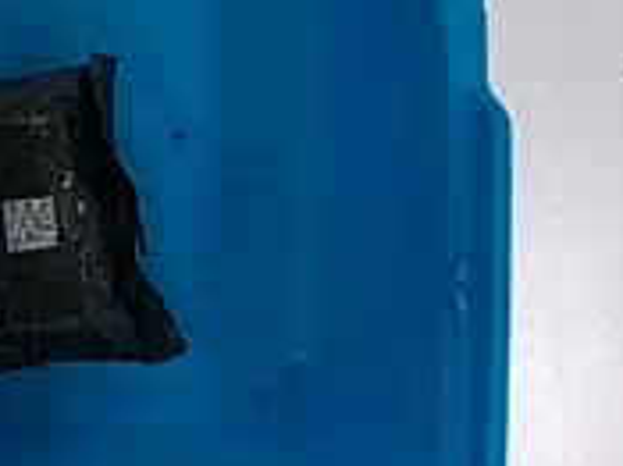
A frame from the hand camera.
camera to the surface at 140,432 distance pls 23.5 cm
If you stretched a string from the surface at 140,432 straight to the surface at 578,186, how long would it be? 19.0 cm
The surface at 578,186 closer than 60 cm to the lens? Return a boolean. True
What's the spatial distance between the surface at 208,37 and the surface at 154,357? 10.7 cm
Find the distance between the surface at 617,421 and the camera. 31.1 cm
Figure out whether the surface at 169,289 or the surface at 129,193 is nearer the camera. The surface at 129,193
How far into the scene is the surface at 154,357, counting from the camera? 21.3 cm
